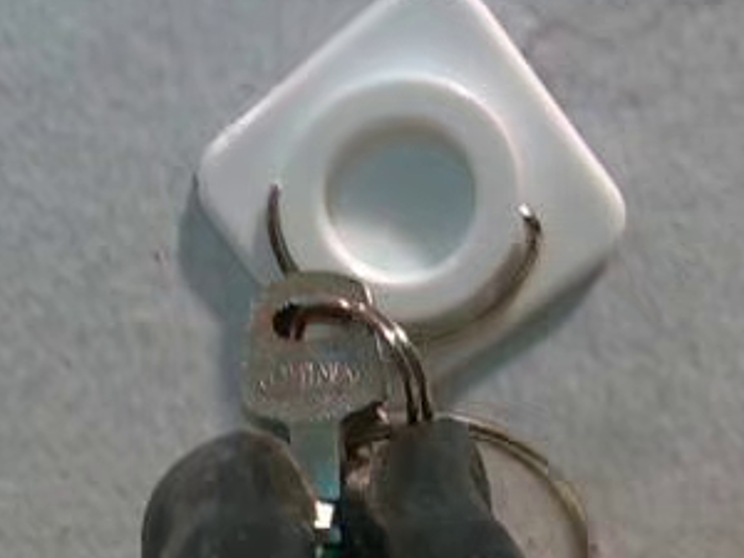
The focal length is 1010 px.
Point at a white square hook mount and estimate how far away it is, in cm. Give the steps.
Pixel: (410, 142)
Edges: (308, 61), (515, 327)
Span in the image = sqrt((515 - 308)^2 + (327 - 61)^2) = 337 px
Real span ≈ 4.0 cm
Distance = focal length * real span / span in the image = 1010 * 4.0 / 337 = 12.0 cm
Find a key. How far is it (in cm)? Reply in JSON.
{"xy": [306, 385], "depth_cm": 11.6}
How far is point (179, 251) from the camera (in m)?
0.134
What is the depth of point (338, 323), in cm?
12.2
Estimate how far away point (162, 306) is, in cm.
13.7
